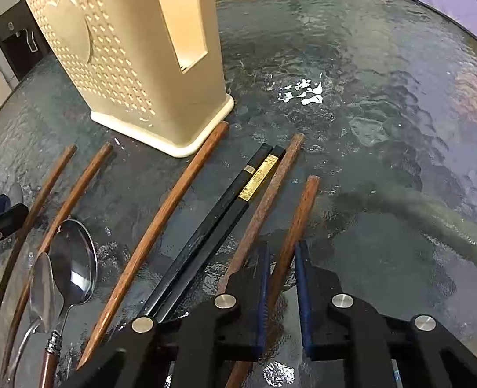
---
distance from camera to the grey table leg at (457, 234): 5 inches
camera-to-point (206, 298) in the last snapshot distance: 5 inches
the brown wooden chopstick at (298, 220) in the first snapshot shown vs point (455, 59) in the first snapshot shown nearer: the brown wooden chopstick at (298, 220) in the first snapshot shown
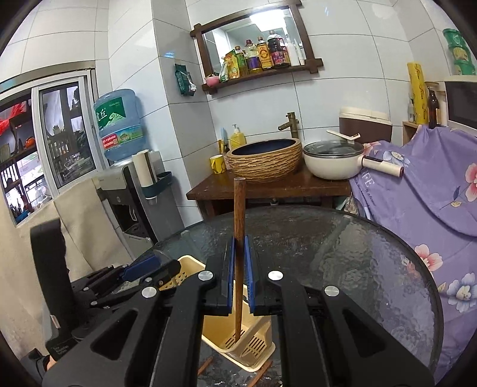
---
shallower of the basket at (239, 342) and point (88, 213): the basket at (239, 342)
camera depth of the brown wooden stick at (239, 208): 5 inches
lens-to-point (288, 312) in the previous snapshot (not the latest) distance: 5 inches
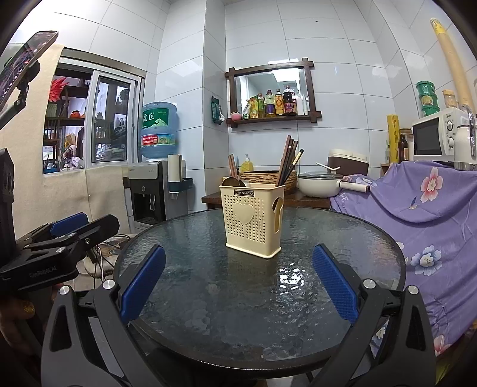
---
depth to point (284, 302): 9 inches
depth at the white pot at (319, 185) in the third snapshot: 37 inches
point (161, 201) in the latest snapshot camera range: 42 inches
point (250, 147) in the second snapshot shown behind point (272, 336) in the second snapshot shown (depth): 33 inches
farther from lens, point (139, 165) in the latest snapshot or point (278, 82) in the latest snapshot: point (278, 82) in the latest snapshot
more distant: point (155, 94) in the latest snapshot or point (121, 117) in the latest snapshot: point (155, 94) in the latest snapshot
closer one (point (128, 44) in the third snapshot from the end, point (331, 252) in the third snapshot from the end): point (128, 44) in the third snapshot from the end
